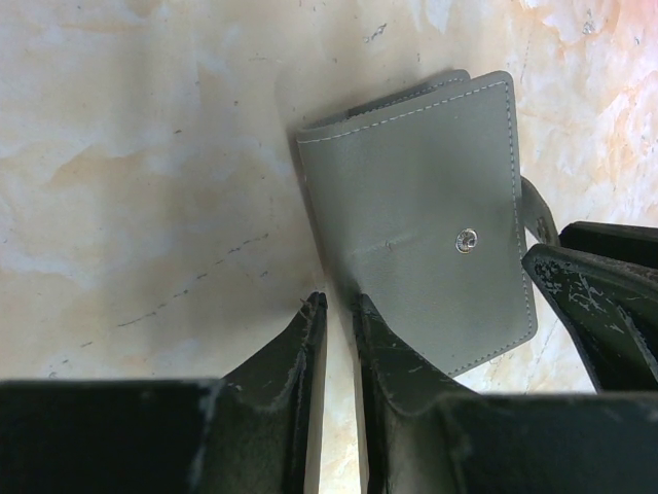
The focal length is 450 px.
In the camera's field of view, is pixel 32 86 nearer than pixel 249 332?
Yes

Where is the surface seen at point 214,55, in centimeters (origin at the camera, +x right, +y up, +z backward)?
(-3.1, 5.1, -11.9)

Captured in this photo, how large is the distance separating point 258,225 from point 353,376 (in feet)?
0.240

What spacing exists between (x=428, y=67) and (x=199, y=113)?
8.9cm

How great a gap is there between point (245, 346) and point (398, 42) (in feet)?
0.376

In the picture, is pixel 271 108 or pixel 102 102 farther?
pixel 271 108

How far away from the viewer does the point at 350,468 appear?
18.1 centimetres

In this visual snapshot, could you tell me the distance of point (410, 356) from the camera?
9.4 cm

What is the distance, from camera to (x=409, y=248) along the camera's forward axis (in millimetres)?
148

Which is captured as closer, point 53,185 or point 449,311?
point 53,185

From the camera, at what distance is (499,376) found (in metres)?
0.233

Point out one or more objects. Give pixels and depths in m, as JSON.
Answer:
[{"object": "card holder", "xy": [421, 216], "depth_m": 0.145}]

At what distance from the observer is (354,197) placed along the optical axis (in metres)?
0.136

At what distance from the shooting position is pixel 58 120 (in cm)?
10.2

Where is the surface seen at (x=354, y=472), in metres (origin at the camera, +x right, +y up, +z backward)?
(0.010, -0.093, -0.183)

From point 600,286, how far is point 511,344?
5.9 cm

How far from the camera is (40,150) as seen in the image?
0.101 m

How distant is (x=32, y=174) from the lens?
0.101 meters
